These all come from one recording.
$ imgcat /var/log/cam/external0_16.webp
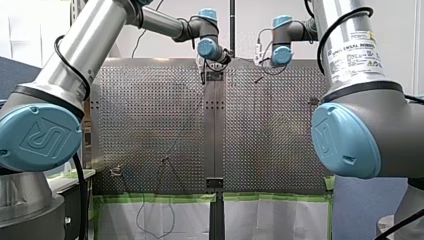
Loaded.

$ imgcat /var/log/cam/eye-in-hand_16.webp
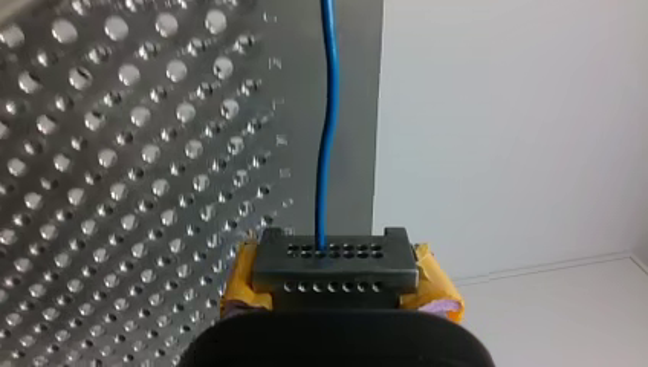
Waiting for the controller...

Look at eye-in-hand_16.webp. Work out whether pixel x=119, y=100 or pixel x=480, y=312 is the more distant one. pixel x=480, y=312
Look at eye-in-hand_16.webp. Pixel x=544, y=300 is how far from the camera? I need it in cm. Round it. 126 cm
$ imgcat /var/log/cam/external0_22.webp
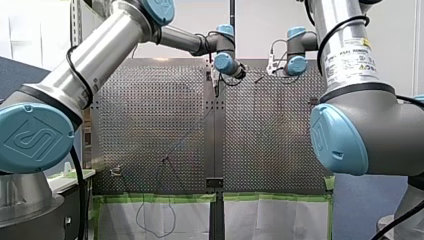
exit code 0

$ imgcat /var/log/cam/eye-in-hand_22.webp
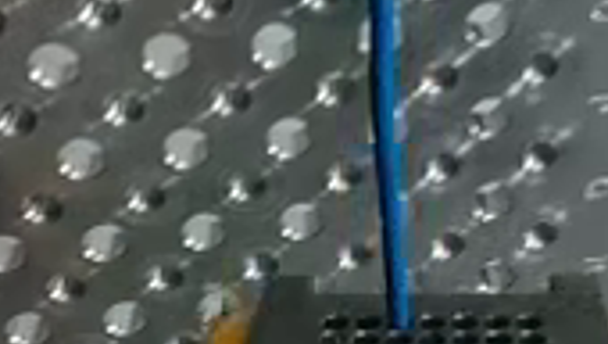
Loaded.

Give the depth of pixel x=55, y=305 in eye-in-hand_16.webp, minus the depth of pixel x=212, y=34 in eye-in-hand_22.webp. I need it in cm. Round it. 7 cm
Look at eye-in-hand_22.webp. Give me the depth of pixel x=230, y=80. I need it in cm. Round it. 20 cm
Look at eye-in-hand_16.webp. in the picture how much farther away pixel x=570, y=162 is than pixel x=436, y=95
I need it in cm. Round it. 18 cm
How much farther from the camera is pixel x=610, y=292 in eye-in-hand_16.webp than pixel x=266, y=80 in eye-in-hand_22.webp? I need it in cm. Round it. 107 cm
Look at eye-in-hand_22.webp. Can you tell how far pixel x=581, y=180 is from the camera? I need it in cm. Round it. 22 cm
